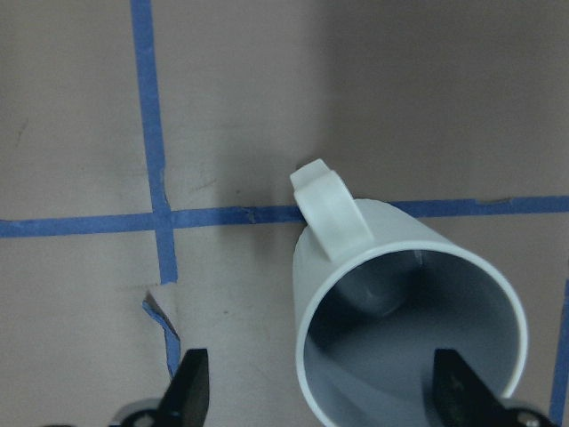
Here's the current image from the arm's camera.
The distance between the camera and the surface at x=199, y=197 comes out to twenty-three centimetres.
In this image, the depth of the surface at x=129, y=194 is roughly twenty-two centimetres.
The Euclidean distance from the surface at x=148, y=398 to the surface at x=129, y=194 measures twelve centimetres.
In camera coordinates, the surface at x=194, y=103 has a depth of twenty-one centimetres.
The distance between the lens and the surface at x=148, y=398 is twenty-five centimetres.
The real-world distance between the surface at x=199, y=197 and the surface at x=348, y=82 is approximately ten centimetres.
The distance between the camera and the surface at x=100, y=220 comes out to twenty-three centimetres.
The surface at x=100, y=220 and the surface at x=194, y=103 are eight centimetres apart.
